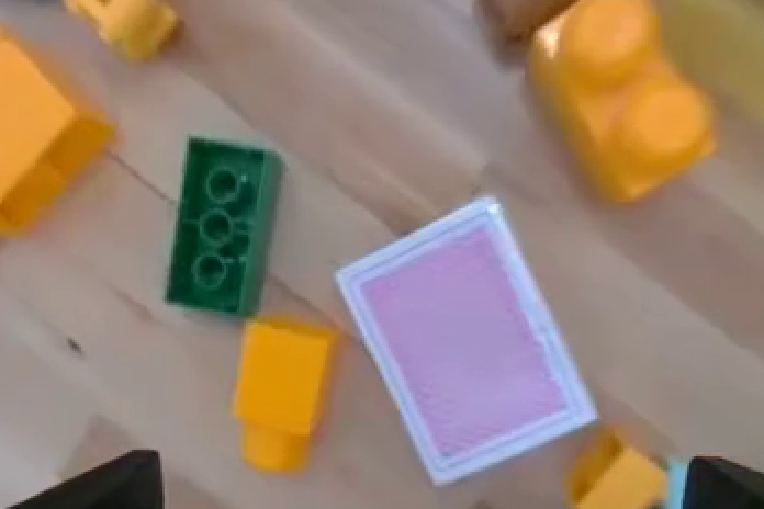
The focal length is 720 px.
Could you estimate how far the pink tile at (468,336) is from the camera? 10.4 in
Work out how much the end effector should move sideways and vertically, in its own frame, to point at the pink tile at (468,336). 1.1 in to the right, 1.1 in down
